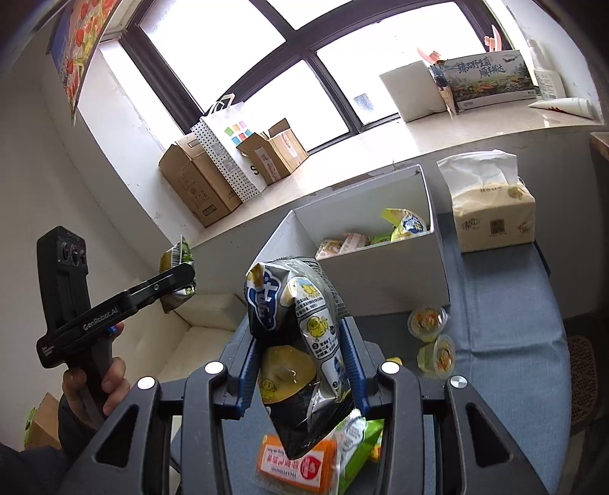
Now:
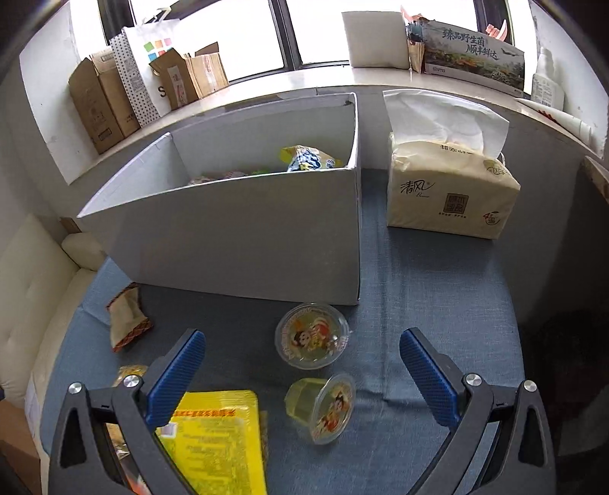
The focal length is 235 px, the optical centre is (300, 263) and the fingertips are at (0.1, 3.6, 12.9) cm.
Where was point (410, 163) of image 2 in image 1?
[463, 210]
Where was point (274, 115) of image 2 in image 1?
[371, 190]
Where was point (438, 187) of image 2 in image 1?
[483, 220]
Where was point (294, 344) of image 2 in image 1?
[419, 327]
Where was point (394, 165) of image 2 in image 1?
[455, 214]
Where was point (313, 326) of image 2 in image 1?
[428, 315]
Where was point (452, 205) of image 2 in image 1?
[495, 228]
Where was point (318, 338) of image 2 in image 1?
[431, 320]
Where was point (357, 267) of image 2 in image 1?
[446, 284]
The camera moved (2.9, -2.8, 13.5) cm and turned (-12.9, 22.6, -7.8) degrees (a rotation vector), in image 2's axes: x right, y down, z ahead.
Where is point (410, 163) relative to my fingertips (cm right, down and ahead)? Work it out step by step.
In image 1: (463, 210)
Lens distortion: too large to triangulate
Depth by eye: about 17.4 cm
Right of the camera: about 9.6 cm
Down from the camera: about -8.7 cm
From the fingertips = (right, down, depth) - fingertips = (9.6, -8.7, 17.4) - (0.1, 3.6, 12.9) = (9.5, -12.3, 4.5) cm
Is that point where the fingertips would close? no
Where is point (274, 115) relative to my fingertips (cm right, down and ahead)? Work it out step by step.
In image 1: (371, 190)
Lens distortion: too large to triangulate
Depth by eye: about 25.5 cm
Right of the camera: about -3.2 cm
Down from the camera: about -18.9 cm
From the fingertips = (right, down, depth) - fingertips = (-3.2, -18.9, 25.5) - (0.1, 3.6, 12.9) = (-3.3, -22.5, 12.6) cm
Is that point where the fingertips would close? no
